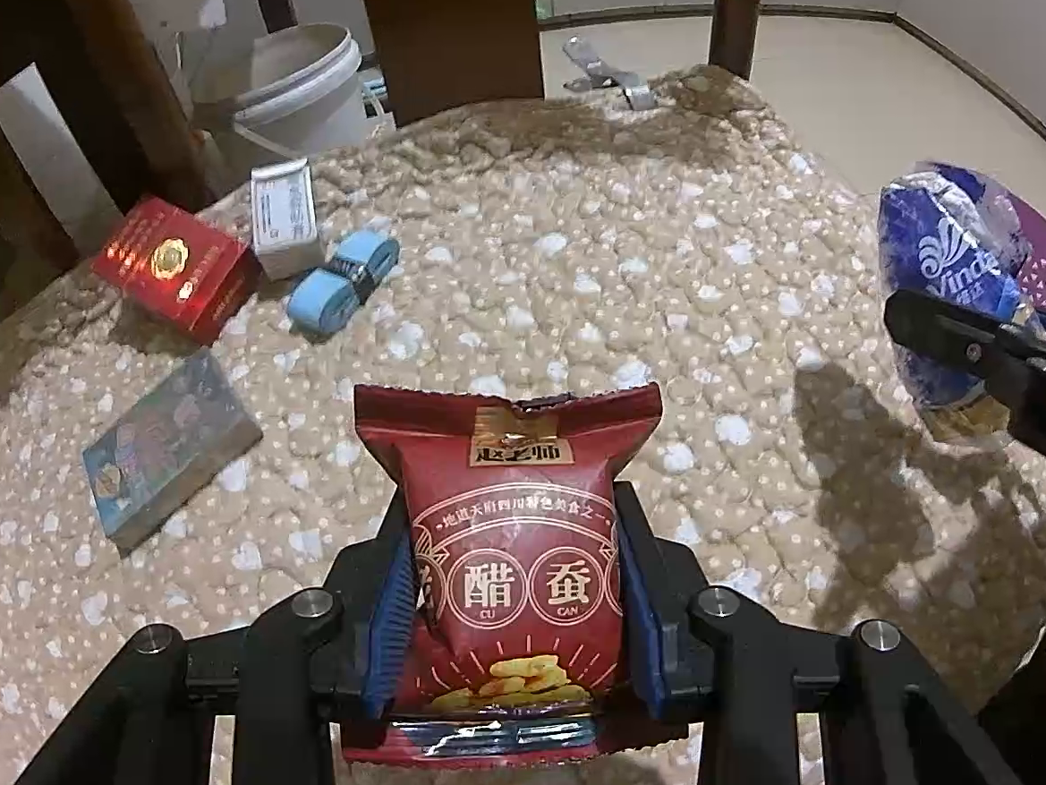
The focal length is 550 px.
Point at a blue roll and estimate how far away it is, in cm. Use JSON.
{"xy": [342, 279], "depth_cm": 25.3}
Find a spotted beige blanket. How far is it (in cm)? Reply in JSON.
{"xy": [608, 261], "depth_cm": 25.9}
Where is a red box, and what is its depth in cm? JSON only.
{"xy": [179, 275], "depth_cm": 24.3}
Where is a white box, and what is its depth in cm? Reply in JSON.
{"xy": [286, 217], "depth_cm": 25.5}
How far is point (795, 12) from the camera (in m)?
1.485
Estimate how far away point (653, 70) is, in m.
1.219
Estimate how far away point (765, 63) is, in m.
1.247
